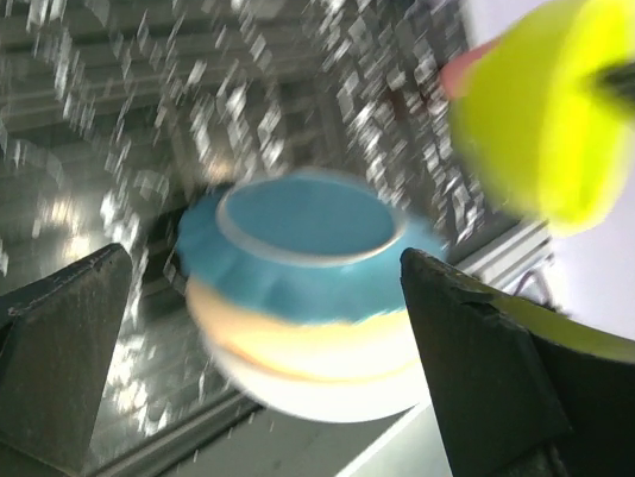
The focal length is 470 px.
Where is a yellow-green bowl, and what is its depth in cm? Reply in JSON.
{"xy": [546, 137], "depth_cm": 18.0}
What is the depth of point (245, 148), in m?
0.458
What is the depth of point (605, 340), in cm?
7.7
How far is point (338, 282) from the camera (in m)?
0.296
